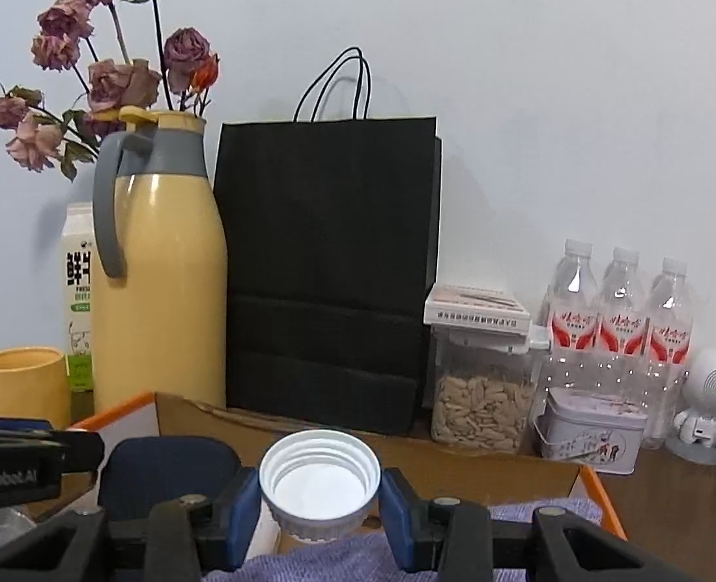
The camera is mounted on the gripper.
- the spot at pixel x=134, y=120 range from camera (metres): 0.382
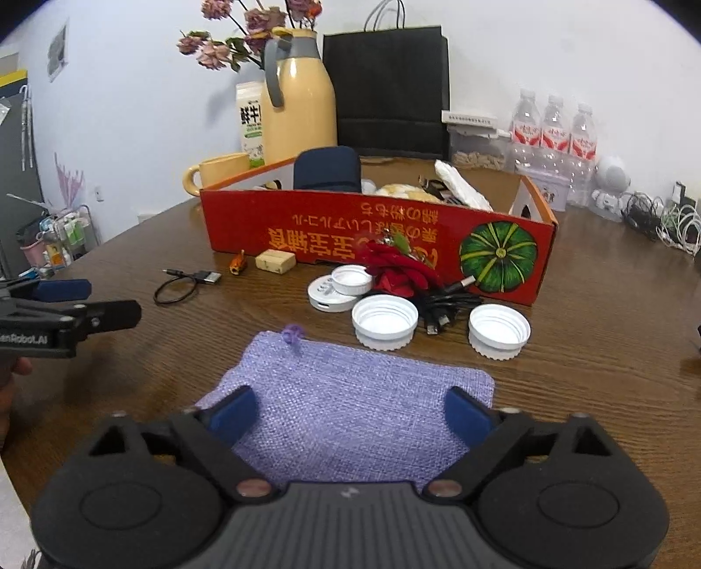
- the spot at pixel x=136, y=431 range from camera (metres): 0.070
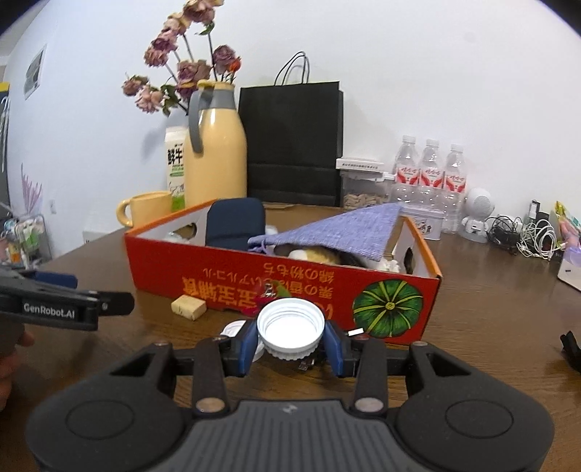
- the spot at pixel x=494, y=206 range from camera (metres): 0.516
